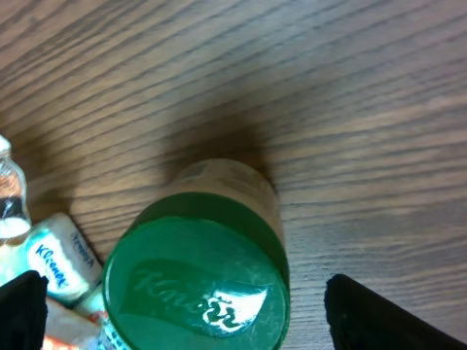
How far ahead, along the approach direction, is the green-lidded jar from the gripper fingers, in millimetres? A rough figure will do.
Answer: 6 mm
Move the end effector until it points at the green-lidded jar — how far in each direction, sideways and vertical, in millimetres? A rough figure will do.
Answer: right 1 mm, up 2 mm
